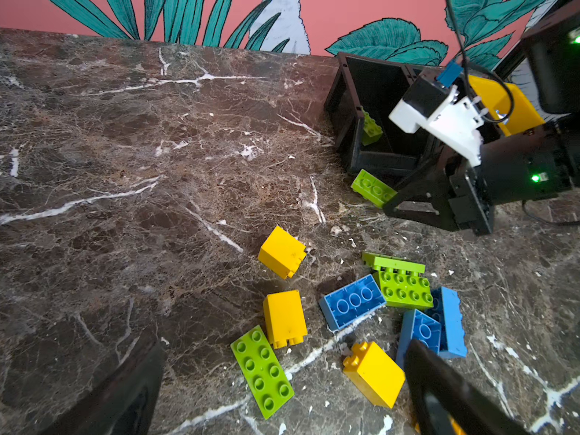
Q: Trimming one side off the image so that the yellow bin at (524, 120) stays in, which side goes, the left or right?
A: left
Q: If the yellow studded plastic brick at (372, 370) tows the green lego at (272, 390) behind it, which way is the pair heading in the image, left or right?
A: right
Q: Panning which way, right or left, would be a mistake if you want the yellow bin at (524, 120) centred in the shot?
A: left
